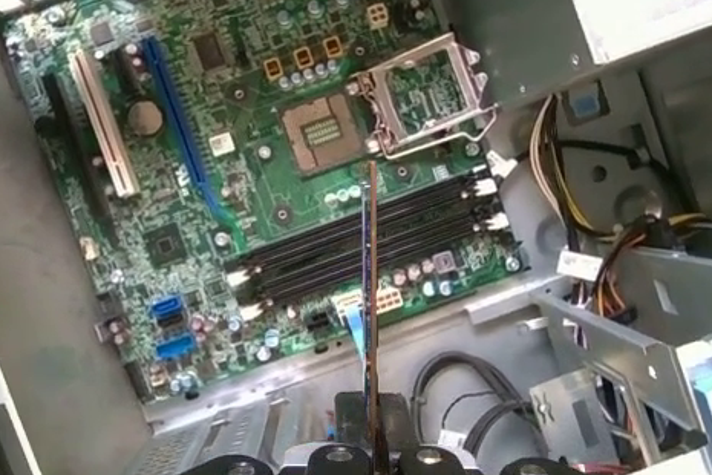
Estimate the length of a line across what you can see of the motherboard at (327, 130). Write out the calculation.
Real size ~ 24.5 cm
Endpoints: (70, 213), (473, 84)
Size in pixels = sqrt((473 - 70)**2 + (213 - 84)**2) = 423 px
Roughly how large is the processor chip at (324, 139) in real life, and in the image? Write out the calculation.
Real size ~ 3.9 cm
Endpoints: (312, 102), (333, 166)
Size in pixels = sqrt((333 - 312)**2 + (166 - 102)**2) = 67 px
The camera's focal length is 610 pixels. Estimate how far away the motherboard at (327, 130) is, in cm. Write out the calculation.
Depth = focal length * real size / size in pixels = 610 * 24.5 / 423 = 35.3 cm
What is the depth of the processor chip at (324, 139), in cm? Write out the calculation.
Depth = focal length * real size / size in pixels = 610 * 3.9 / 67 = 35.5 cm
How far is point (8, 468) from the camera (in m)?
0.210
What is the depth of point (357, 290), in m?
0.354
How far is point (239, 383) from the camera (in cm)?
37.0
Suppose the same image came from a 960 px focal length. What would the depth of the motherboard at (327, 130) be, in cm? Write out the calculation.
Depth = focal length * real size / size in pixels = 960 * 24.5 / 423 = 55.6 cm
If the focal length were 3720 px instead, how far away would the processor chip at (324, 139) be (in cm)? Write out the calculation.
Depth = focal length * real size / size in pixels = 3720 * 3.9 / 67 = 216.5 cm
